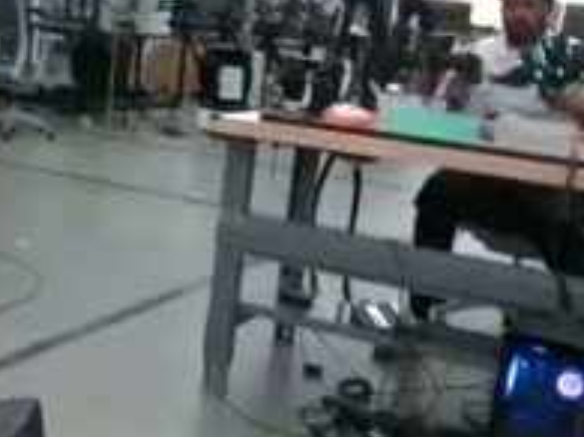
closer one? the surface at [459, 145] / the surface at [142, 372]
The surface at [459, 145]
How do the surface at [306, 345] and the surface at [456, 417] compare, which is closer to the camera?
The surface at [456, 417]
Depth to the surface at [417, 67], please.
About 2.71 metres
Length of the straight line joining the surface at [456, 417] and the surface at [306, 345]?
About 0.69 metres
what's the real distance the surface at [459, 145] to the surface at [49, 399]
About 1.29 metres
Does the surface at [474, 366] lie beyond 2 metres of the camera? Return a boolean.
True
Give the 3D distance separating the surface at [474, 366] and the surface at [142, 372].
About 0.98 metres
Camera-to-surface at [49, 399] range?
About 2.62 metres
